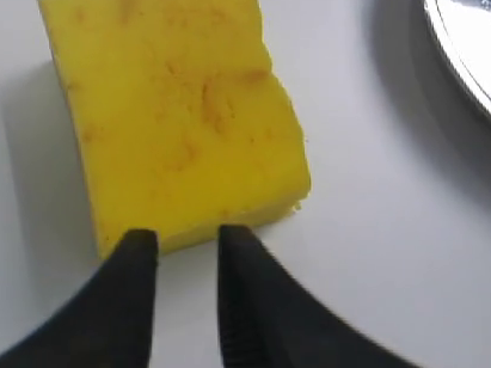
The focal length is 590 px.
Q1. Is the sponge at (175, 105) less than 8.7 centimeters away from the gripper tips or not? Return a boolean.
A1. False

